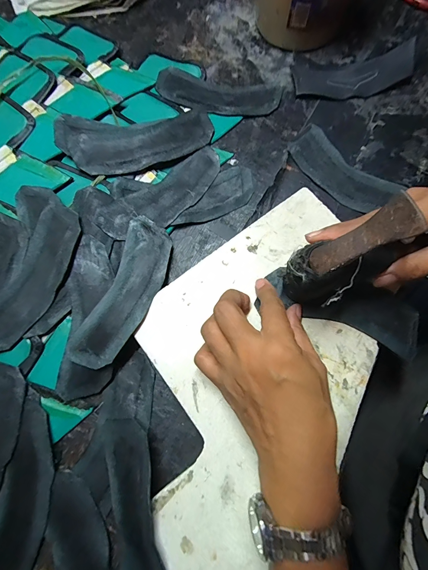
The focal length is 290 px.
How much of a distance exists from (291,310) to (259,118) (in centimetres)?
23.9

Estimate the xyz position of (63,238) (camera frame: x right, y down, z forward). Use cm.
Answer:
(-14.3, -4.4, 27.7)

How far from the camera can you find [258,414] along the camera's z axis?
19.5 centimetres

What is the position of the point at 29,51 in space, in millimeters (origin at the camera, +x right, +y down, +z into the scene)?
(-212, -269, 335)

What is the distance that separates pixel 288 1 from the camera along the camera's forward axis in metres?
0.319

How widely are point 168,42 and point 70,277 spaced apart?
1.094 ft

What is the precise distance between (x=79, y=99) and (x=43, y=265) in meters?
0.194

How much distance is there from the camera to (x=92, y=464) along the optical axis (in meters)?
0.252

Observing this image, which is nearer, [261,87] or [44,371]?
[44,371]

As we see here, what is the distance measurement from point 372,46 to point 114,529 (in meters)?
0.584

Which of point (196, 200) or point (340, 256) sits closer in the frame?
point (340, 256)

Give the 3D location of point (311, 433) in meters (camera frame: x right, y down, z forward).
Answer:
(0.060, 0.092, 0.180)

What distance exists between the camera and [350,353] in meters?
0.248

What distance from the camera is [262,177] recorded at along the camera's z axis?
1.062 feet

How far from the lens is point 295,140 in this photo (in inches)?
13.06

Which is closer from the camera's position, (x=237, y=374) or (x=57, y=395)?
(x=237, y=374)

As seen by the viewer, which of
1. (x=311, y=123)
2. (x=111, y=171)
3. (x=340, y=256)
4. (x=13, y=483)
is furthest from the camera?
(x=311, y=123)

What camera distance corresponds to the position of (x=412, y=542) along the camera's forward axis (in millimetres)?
169

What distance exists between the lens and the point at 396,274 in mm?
219

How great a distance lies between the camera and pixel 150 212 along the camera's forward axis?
0.300m

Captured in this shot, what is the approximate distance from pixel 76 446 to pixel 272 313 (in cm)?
21.0

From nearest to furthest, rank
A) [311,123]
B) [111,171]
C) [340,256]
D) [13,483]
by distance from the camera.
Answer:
[340,256] < [13,483] < [111,171] < [311,123]

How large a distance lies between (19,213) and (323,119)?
1.137 ft
